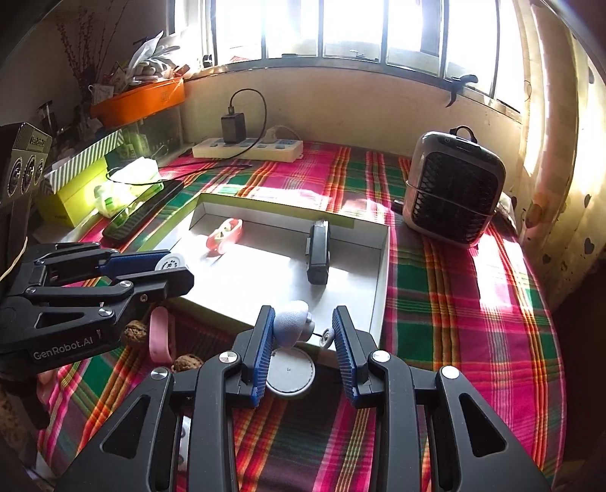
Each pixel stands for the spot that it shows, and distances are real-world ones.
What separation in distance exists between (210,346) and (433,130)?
1.894 feet

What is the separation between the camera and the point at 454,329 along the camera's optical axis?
0.181 meters

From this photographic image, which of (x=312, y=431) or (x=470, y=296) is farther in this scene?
(x=470, y=296)

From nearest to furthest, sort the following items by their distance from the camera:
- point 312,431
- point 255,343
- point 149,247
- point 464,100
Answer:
point 255,343, point 312,431, point 149,247, point 464,100

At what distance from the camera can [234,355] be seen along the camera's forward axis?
0.080 meters

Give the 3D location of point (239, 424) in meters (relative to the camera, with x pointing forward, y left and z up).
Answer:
(0.131, 0.044, -0.123)

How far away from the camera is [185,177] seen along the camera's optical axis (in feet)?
1.322

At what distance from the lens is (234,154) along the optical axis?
1.479 feet

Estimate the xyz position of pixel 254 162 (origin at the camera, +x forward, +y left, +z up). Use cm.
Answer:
(43.5, 9.3, 18.2)

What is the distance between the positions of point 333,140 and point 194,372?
0.559 metres

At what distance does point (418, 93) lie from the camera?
374 millimetres

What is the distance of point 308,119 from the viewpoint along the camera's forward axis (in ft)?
1.620

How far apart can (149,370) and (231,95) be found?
0.609m

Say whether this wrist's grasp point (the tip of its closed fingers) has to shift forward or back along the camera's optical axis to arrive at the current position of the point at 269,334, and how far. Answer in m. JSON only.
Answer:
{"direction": "back", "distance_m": 0.029}

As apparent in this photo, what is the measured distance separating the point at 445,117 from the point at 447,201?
0.336m

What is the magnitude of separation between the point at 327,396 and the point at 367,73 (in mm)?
564

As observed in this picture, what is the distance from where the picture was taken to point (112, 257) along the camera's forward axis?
0.397 ft

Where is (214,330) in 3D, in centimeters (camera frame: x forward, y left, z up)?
(18.6, 7.5, -6.7)

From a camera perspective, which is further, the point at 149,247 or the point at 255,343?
the point at 149,247

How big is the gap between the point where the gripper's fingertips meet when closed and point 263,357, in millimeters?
47

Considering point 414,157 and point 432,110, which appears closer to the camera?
point 414,157

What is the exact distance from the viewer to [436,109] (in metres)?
0.382

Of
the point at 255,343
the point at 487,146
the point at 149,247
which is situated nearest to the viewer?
the point at 255,343

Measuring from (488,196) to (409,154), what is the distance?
1.113 ft

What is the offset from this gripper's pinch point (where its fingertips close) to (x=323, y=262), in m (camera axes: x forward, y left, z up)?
(0.076, -0.019, 0.029)

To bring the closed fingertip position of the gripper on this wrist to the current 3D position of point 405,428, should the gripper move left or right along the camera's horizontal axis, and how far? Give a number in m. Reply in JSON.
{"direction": "right", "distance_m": 0.027}

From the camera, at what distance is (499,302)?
19.7cm
